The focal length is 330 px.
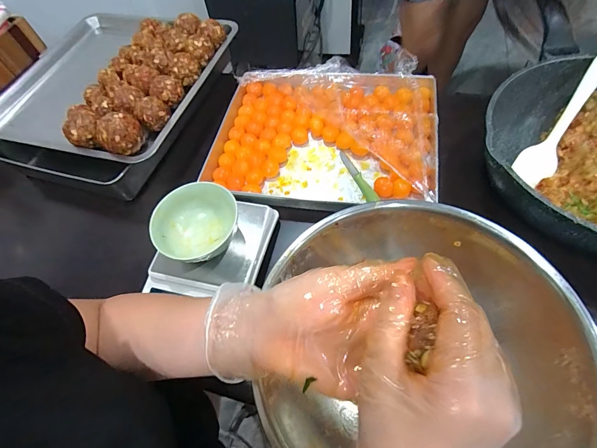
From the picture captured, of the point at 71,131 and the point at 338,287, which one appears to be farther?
the point at 71,131

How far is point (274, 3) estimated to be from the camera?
1169 mm

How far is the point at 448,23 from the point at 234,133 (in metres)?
1.108

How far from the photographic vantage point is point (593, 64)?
489 millimetres

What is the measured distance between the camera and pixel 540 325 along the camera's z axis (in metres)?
0.334

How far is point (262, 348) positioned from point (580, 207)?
0.464 m

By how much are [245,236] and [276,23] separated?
41.89 inches

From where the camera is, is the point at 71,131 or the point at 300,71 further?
the point at 300,71

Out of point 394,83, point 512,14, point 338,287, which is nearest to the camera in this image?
point 338,287

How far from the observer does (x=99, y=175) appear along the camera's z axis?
0.525m

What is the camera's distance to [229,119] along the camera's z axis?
2.017 feet

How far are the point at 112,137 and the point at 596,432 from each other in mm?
650

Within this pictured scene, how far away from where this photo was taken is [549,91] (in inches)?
21.67

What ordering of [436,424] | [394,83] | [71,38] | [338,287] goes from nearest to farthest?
[436,424] → [338,287] → [394,83] → [71,38]

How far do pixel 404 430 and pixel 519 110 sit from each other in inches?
22.89

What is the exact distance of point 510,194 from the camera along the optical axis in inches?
17.50

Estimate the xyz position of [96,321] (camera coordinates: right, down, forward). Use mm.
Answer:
(-199, 96, 321)

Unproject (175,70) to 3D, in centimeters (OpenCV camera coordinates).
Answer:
(-22.2, -27.8, 59.1)

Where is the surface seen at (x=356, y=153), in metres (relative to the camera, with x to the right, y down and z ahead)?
(0.100, -0.121, 0.563)

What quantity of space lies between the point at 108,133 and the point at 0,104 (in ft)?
1.147

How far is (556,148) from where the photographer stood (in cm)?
49.0

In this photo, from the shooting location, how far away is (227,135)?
600 mm

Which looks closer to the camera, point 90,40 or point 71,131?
point 71,131
